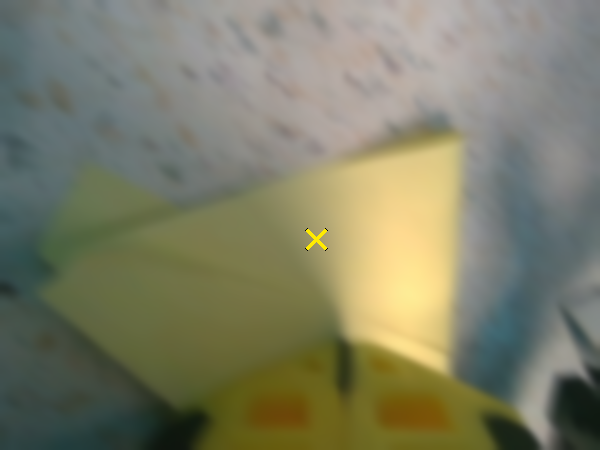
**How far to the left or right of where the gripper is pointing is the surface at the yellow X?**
0.2in to the left to line up with the surface at the yellow X.

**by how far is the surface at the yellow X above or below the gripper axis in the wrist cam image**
About 1.2in up.

